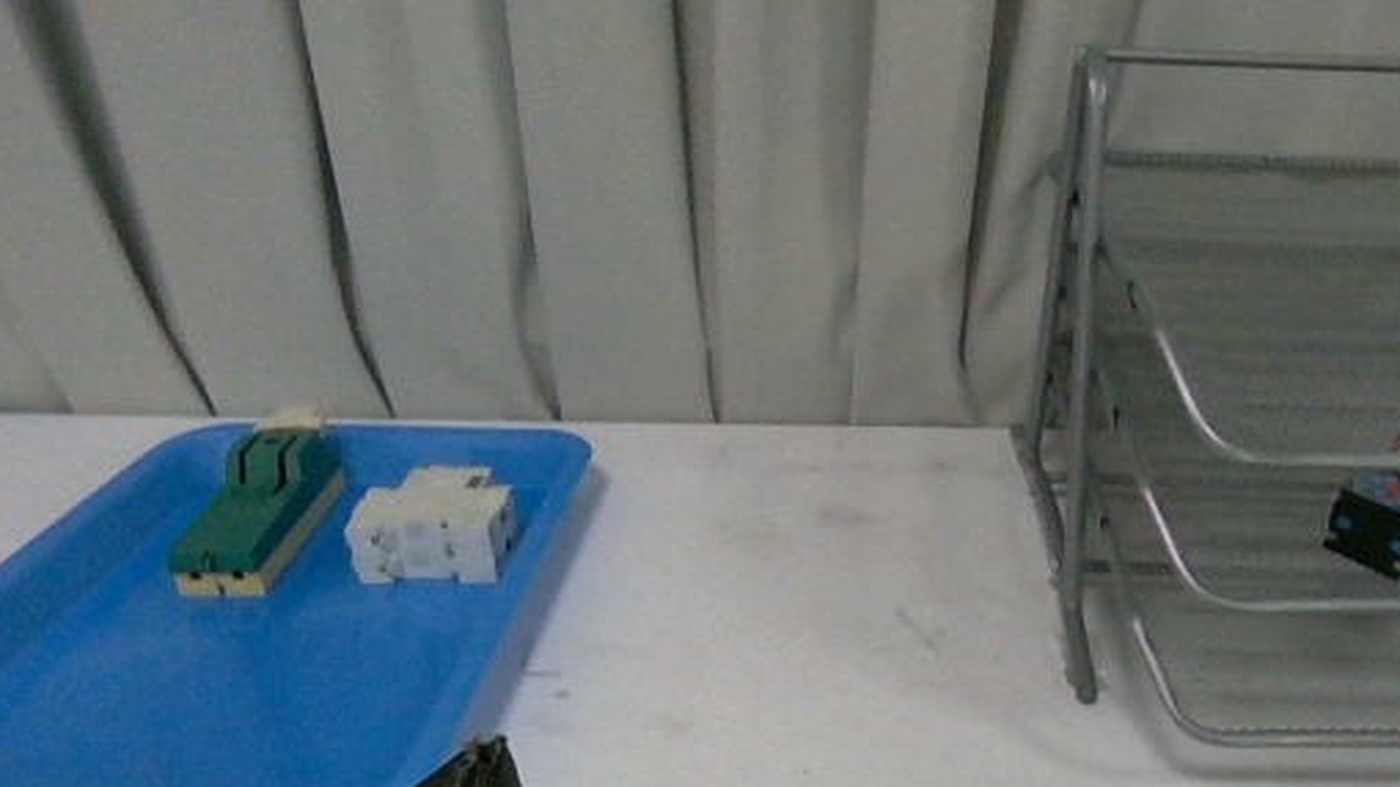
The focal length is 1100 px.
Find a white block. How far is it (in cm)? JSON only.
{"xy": [427, 532], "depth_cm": 56.6}
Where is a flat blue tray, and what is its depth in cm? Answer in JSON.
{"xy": [133, 700], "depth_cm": 50.3}
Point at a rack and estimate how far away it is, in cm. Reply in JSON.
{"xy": [1082, 400], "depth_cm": 51.3}
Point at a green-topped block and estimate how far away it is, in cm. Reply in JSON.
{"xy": [254, 515], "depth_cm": 58.2}
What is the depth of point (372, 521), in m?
0.57
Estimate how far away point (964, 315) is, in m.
0.71
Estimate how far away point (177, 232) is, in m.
0.67
